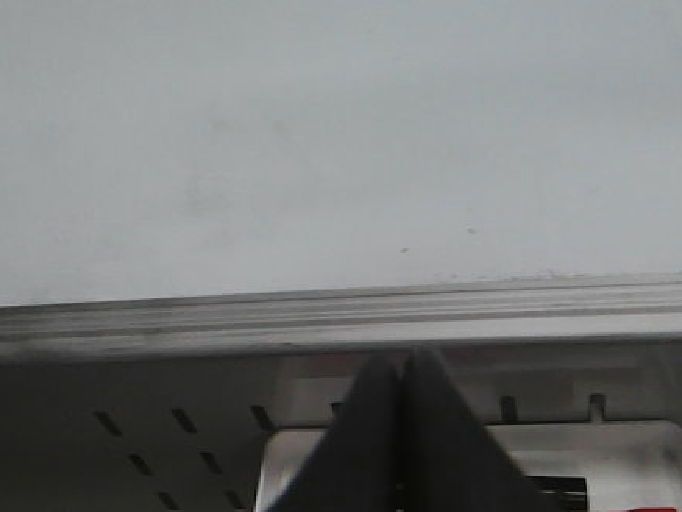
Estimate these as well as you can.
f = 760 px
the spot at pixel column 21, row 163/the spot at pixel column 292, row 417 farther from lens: the spot at pixel column 292, row 417
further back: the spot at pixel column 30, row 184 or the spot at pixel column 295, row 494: the spot at pixel column 30, row 184
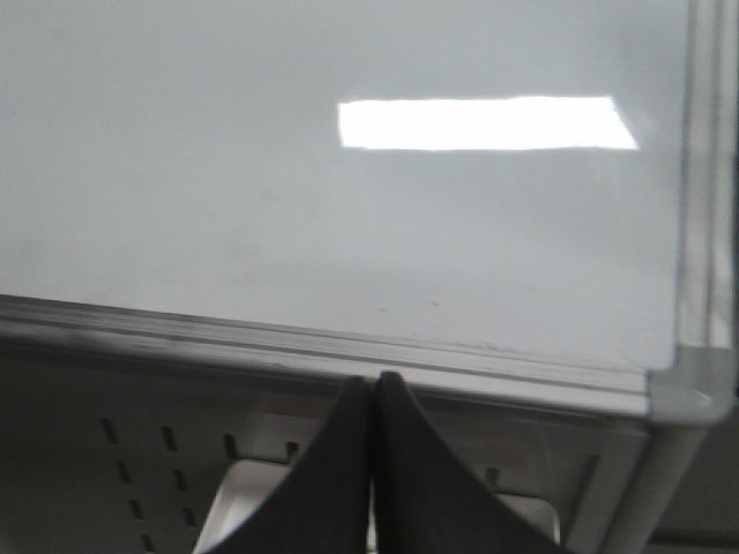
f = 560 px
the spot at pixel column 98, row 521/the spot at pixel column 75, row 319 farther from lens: the spot at pixel column 98, row 521
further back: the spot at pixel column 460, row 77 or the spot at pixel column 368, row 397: the spot at pixel column 460, row 77
